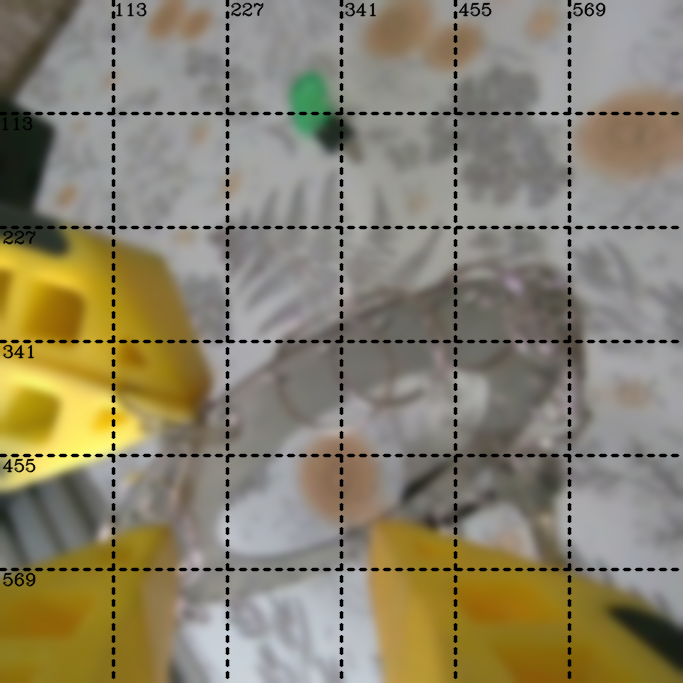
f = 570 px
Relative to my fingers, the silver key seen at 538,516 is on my right.
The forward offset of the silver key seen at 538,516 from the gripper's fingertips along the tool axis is 0.091 meters.
